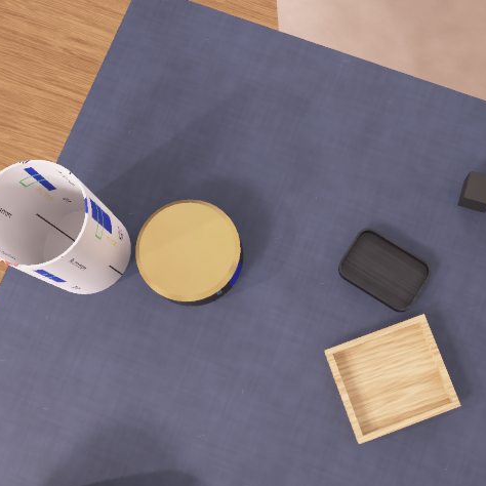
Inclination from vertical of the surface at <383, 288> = 90°
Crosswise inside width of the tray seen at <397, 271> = 4 centimeters
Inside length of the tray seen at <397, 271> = 7 centimeters
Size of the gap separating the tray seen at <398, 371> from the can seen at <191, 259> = 9 centimeters
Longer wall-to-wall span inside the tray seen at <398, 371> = 8 centimeters
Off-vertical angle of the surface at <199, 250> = 90°
